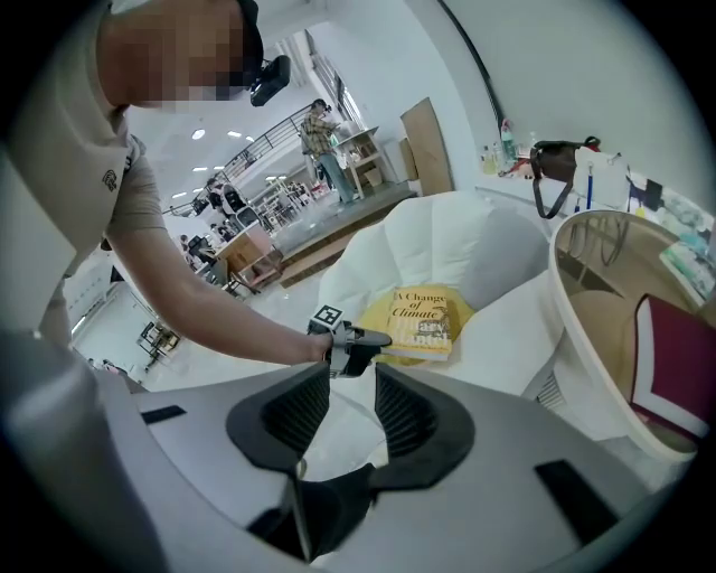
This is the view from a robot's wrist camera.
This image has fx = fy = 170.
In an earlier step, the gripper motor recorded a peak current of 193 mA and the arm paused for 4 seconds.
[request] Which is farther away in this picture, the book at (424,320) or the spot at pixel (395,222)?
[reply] the spot at pixel (395,222)
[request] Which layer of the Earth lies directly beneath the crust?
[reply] The mantle
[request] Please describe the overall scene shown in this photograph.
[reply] The photograph shows a bright indoor space with white walls, seen through a wide-angle lens above a pair of dark gripper jaws. A person on the left reaches towards a padded seat holding a yellow item and a printed volume, while a round table stands on the right. Other people and furniture are visible in the background.
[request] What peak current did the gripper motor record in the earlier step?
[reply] The gripper motor recorded a peak current of 193 mA.
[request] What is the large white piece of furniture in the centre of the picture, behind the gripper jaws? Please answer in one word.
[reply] Chair
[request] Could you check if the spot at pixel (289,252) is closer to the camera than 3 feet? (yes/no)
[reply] no
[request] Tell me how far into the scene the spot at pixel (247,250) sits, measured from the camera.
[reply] 6 feet
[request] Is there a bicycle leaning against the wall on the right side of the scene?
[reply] No, there is no bicycle against that wall.
